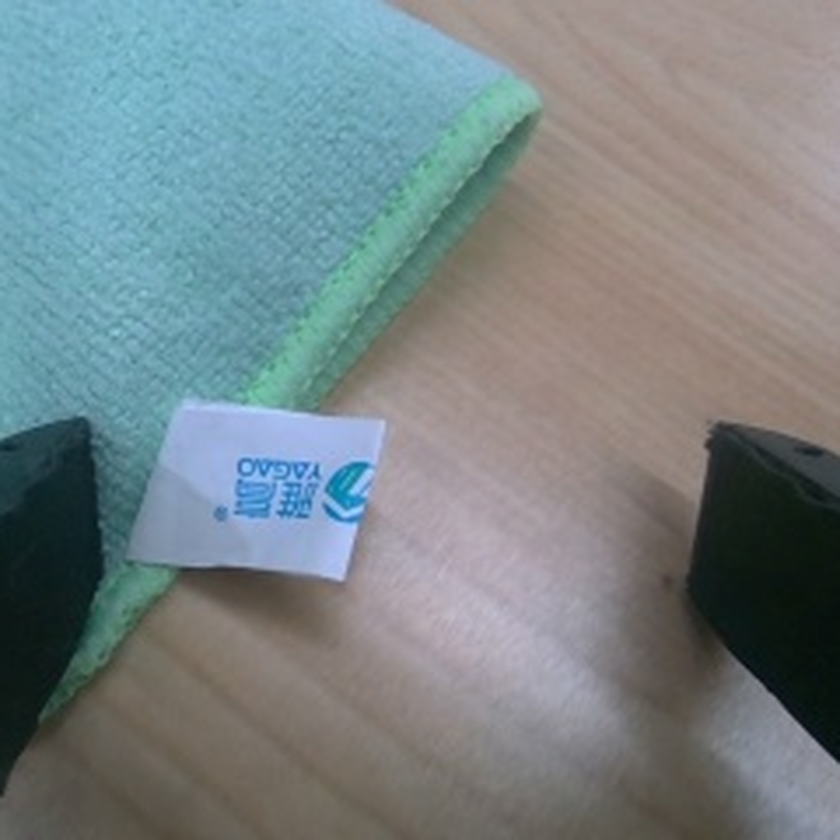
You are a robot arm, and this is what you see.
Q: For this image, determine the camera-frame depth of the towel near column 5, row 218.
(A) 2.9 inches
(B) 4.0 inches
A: (B) 4.0 inches
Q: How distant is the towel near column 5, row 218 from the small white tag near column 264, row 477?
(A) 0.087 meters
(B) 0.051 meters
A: (B) 0.051 meters
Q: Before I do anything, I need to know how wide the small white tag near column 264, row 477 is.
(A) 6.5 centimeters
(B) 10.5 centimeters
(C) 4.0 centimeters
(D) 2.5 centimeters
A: (D) 2.5 centimeters
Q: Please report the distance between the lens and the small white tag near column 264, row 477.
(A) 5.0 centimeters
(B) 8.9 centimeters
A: (B) 8.9 centimeters
